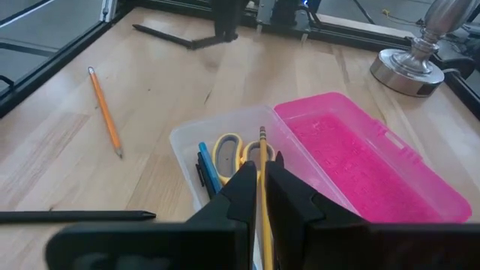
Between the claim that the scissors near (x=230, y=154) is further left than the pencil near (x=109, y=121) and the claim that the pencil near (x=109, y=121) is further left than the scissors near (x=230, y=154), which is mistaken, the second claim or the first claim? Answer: the first claim
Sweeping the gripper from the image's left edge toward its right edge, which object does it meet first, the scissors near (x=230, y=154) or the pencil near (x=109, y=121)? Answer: the pencil
